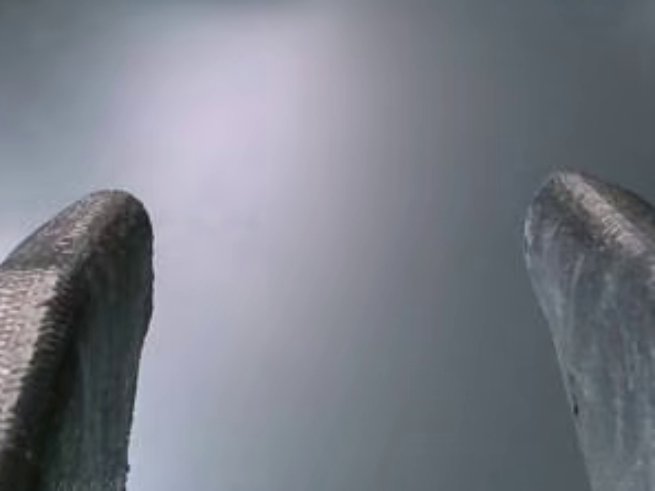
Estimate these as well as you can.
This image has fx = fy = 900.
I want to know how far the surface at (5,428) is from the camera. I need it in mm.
60 mm.

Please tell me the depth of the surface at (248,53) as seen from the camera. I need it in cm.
33.3 cm.

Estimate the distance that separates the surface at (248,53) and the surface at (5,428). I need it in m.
0.286 m.

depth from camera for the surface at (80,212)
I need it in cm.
9.1 cm.

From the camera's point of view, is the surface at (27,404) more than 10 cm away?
No.

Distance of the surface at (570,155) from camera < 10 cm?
No.

